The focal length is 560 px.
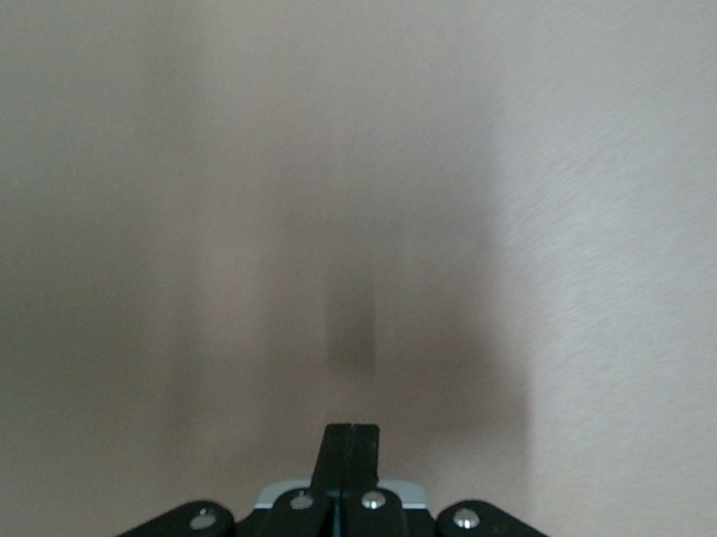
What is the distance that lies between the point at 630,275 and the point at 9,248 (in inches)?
8.01

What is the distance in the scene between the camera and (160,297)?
0.617ft

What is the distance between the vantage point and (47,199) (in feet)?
0.636

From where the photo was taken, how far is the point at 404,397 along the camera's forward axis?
175 mm

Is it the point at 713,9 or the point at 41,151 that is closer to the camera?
the point at 713,9

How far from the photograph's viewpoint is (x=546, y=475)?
0.168 meters

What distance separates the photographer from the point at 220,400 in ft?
0.608

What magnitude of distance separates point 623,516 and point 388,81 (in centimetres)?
14.9

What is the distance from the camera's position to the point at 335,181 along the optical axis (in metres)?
0.177

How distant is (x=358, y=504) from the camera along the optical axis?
4.65 inches

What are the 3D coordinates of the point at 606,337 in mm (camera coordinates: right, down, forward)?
(74, 21, 164)

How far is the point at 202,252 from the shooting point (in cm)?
18.5

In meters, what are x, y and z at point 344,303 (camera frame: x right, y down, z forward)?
(-0.004, 0.011, 0.177)

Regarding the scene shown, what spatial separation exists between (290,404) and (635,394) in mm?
105

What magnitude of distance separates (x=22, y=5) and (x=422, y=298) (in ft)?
0.556

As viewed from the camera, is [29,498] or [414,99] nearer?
[414,99]

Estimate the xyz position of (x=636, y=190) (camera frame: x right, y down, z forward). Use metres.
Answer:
(0.083, -0.023, 0.161)

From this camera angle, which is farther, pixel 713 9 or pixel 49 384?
pixel 49 384

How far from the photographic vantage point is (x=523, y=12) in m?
0.165

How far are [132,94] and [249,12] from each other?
0.048m

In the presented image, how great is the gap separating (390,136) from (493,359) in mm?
76
